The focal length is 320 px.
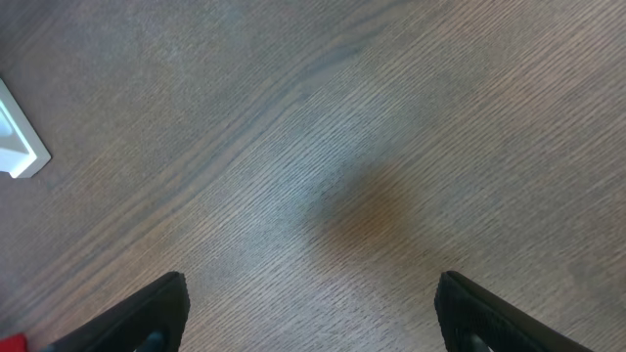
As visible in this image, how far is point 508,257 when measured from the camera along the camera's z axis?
17.9 centimetres

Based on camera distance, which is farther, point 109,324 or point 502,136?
point 502,136

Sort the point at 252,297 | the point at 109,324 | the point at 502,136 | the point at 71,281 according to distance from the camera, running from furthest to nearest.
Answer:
the point at 71,281, the point at 252,297, the point at 502,136, the point at 109,324

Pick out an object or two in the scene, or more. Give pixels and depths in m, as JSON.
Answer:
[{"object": "stand", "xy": [20, 147], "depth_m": 0.221}]

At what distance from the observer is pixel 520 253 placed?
17.8cm

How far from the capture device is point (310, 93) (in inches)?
7.97

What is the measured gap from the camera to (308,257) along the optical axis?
200mm

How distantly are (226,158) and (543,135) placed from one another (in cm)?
18.9

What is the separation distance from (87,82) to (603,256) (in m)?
0.345

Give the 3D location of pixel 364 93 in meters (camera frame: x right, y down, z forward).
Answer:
(0.033, -0.052, 0.196)

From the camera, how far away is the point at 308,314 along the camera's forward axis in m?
0.199

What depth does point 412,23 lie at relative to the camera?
192 mm

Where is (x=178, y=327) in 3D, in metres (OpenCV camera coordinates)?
(-0.037, 0.042, 0.089)

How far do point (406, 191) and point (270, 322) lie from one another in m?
0.118

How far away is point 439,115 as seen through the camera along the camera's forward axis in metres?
0.188

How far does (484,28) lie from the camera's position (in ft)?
0.606

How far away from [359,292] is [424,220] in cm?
5.8

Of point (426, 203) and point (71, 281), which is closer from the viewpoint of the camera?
point (426, 203)
